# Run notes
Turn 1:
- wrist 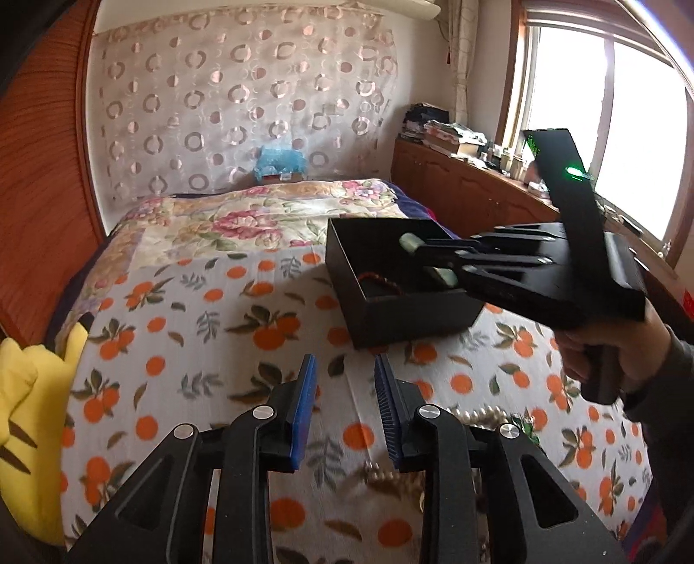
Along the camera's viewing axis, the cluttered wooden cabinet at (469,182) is 144 cm out.
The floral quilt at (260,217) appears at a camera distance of 103 cm.
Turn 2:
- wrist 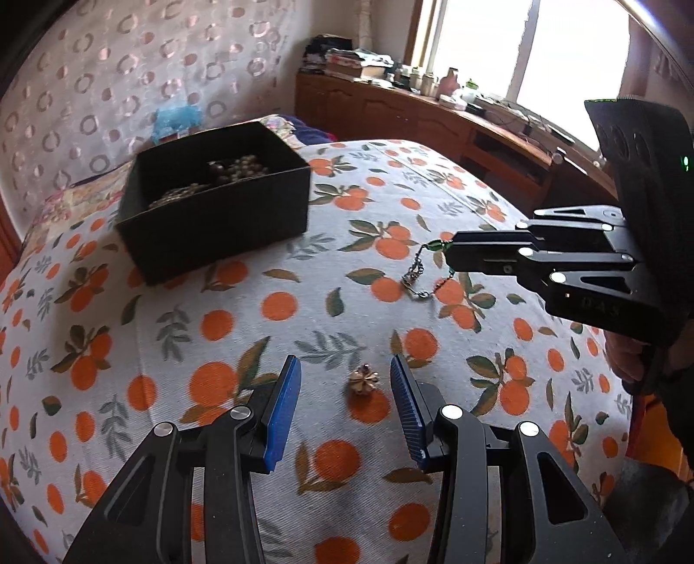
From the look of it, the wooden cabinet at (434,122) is 108 cm from the camera.
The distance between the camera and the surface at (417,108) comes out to 111 cm.
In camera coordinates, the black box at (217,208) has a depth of 14 cm.
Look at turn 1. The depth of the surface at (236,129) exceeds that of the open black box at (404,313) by 131 cm.
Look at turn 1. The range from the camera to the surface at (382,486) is 14 cm.
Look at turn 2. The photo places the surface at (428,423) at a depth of 7 cm.
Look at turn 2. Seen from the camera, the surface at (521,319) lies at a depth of 18 cm.
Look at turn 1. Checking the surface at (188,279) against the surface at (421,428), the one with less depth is the surface at (421,428).
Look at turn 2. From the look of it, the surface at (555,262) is 9 cm from the camera.
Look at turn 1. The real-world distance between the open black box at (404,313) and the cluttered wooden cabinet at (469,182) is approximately 161 cm.
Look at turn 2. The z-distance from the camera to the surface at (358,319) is 16 cm.
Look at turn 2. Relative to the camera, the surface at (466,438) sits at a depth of 6 cm.
